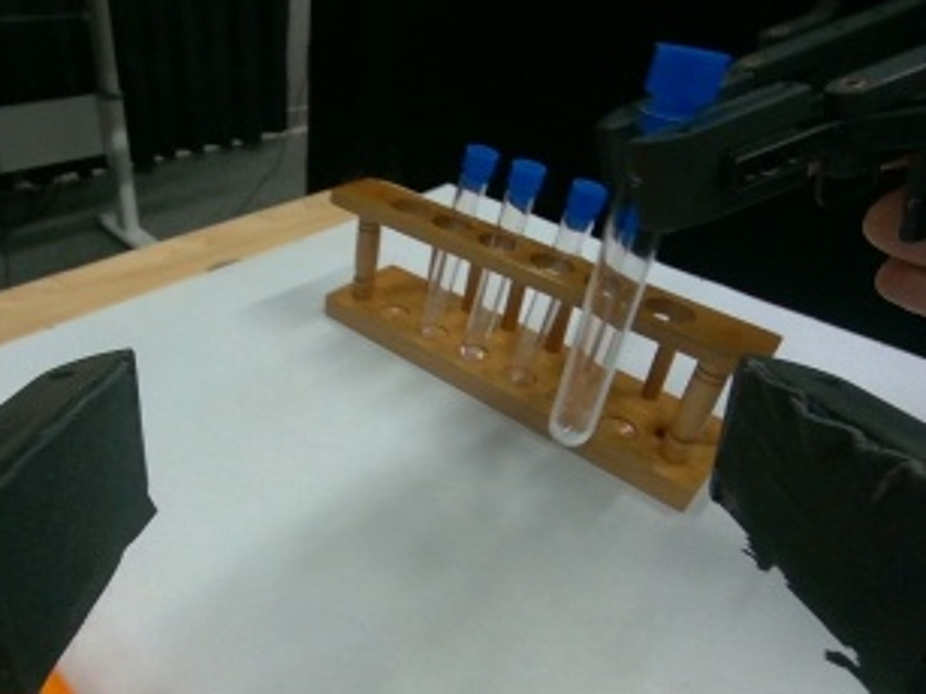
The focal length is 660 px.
- Which is farther out, the wooden rack or the blue cap located at (689,67)?
- Measured from the camera, the farther of the wooden rack and the blue cap located at (689,67) is the wooden rack.
